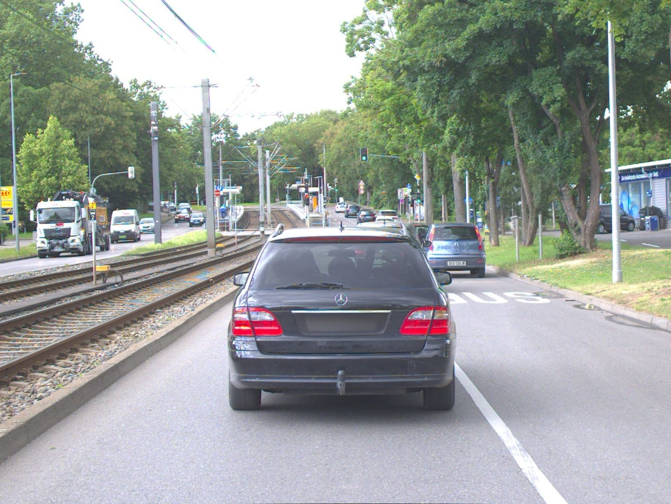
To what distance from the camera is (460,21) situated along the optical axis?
125ft

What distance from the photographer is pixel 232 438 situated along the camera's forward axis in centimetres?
1032

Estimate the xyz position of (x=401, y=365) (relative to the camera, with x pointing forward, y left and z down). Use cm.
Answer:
(1018, -47, 80)

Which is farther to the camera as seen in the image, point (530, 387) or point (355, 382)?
point (530, 387)

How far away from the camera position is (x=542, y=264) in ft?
129

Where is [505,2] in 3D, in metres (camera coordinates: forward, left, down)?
(37.32, -4.43, -6.45)

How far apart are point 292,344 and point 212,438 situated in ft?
2.97

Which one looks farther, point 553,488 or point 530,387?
point 530,387

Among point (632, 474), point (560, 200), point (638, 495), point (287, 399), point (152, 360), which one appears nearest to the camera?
point (638, 495)

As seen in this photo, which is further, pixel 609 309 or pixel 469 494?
pixel 609 309

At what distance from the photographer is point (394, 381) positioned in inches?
403

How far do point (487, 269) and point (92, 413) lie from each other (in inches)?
1080

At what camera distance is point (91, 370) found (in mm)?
14138

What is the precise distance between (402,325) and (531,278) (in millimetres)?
26049

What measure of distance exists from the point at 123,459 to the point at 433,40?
32584 millimetres

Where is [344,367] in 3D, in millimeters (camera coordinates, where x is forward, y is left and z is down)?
(10204, -61, 813)

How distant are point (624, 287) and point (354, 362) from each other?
17758 mm

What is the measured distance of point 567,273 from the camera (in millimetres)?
34255

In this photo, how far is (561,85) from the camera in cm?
3785

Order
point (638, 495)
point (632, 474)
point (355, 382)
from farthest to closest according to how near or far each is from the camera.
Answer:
point (355, 382)
point (632, 474)
point (638, 495)

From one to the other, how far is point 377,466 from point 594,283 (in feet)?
69.3

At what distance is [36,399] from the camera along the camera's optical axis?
1205 cm

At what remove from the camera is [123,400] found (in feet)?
40.6
